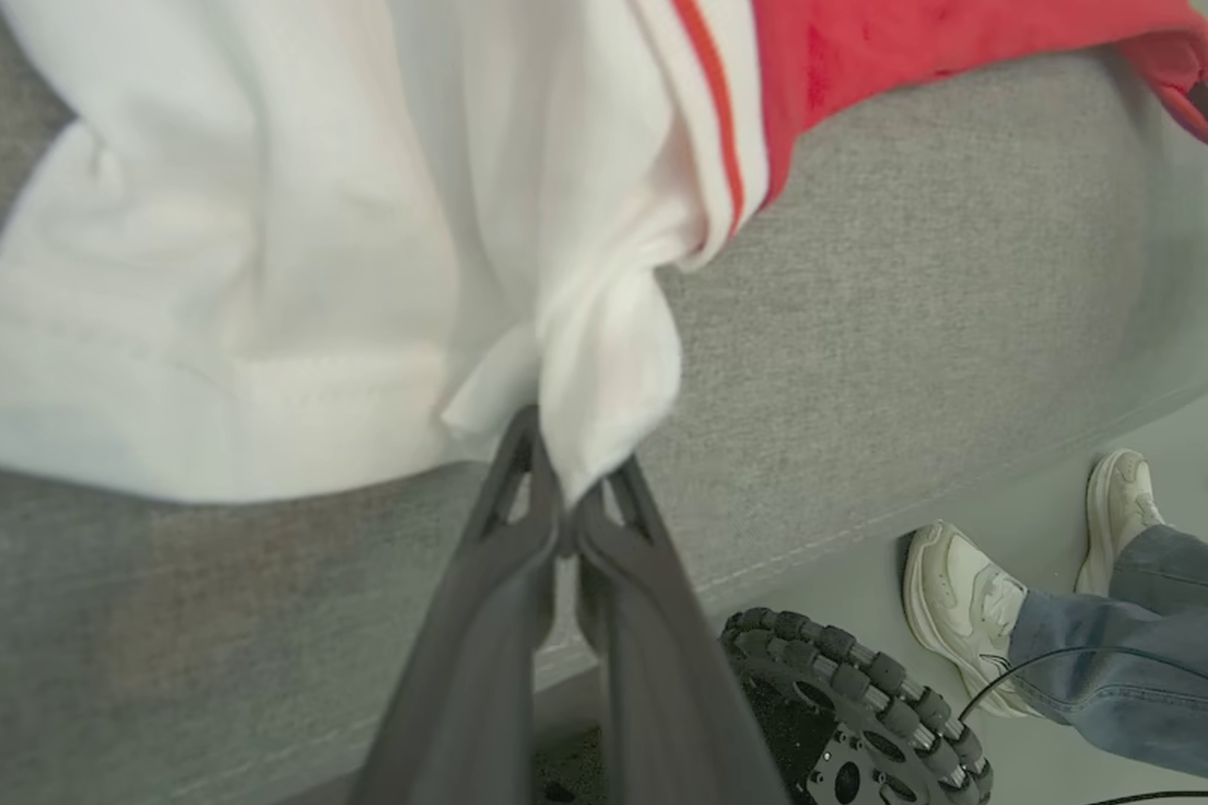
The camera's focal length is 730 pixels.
Based on the image, is the white shoe more than 200 millimeters across? No
Would the white shoe need to be nudged right or left to be horizontally centred in the image? Left
